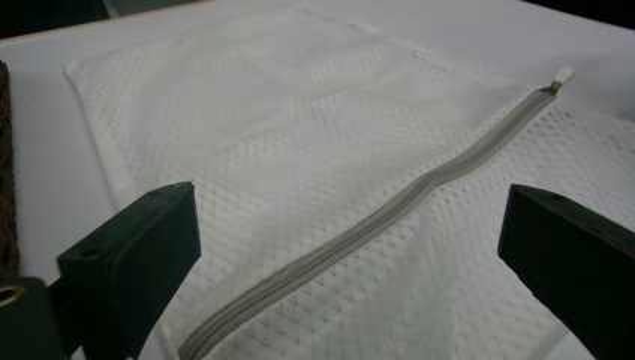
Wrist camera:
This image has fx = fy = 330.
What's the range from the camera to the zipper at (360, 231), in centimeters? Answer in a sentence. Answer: From the viewpoint of this photo, the zipper at (360, 231) is 17 centimeters away.
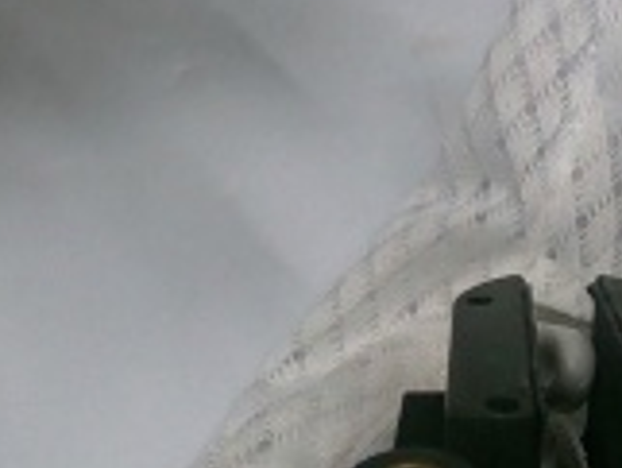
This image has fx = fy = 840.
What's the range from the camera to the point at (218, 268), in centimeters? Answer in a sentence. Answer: From the viewpoint of this photo, the point at (218, 268) is 14 centimeters away.
